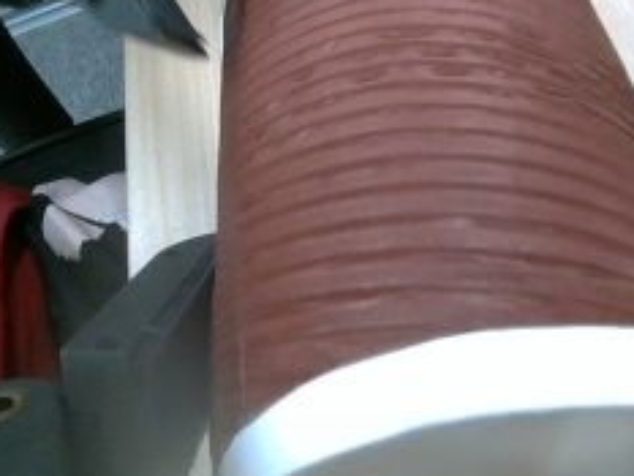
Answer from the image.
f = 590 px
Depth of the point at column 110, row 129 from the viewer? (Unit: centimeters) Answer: 43.1 cm
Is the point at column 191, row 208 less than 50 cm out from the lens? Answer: Yep
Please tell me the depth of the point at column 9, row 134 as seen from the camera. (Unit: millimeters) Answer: 460 mm
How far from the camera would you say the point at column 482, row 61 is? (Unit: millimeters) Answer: 64 mm
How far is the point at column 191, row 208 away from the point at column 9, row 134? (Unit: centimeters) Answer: 31.7 cm
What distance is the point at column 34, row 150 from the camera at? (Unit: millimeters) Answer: 444 mm
